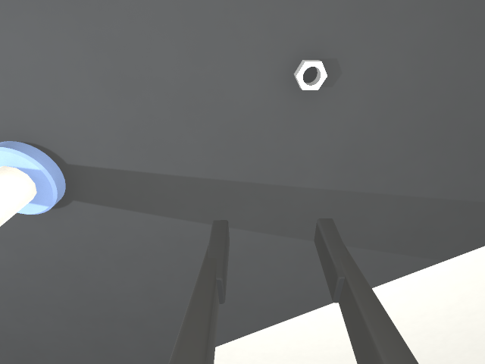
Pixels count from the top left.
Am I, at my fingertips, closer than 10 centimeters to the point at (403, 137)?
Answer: no
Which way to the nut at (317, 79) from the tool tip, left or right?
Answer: right
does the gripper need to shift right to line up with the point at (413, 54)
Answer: yes
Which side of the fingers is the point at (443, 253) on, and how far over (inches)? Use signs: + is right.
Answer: 10.8
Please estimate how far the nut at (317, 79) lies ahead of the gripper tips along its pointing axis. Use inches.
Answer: 6.9
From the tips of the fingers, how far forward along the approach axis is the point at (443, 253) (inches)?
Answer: 7.3
